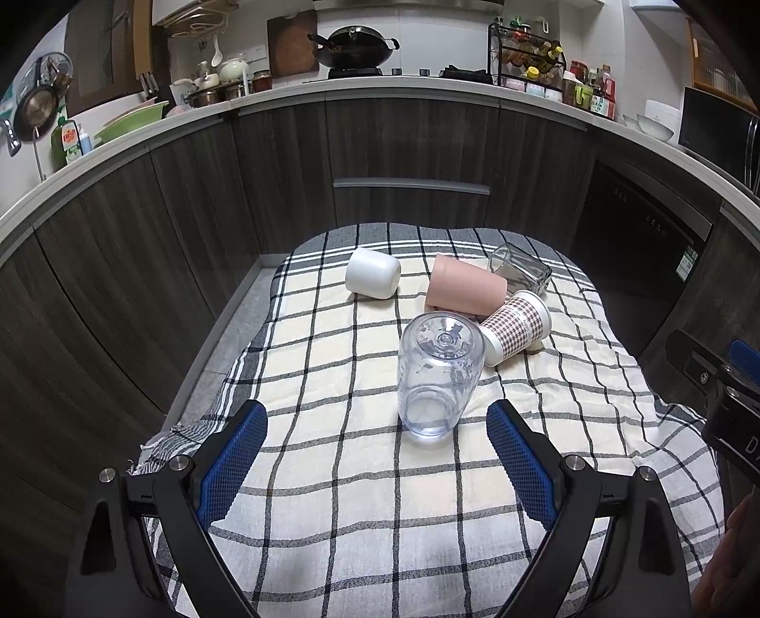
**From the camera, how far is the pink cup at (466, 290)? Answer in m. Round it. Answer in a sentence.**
The pink cup at (466, 290) appears at a camera distance of 0.37 m.

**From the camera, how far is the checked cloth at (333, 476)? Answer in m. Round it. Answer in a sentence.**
The checked cloth at (333, 476) appears at a camera distance of 0.25 m.

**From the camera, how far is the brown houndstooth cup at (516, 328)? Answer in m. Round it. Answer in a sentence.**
The brown houndstooth cup at (516, 328) appears at a camera distance of 0.31 m.

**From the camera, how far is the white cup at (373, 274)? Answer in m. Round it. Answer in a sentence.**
The white cup at (373, 274) appears at a camera distance of 0.39 m.

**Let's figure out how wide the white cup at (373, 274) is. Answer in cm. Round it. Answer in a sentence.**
The true width of the white cup at (373, 274) is 8 cm.

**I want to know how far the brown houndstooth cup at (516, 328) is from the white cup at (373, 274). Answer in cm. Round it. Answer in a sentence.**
The segment joining the brown houndstooth cup at (516, 328) and the white cup at (373, 274) has a length of 20 cm.

